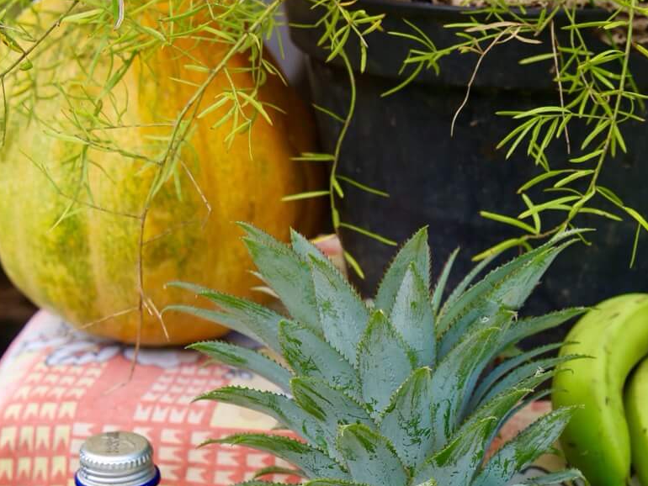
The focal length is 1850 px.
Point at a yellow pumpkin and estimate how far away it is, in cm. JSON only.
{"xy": [135, 165], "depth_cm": 81.6}
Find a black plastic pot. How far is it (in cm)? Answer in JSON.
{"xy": [478, 113], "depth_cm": 78.5}
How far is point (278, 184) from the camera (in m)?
0.869
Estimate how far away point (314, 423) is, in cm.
68.4
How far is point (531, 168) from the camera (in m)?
0.793
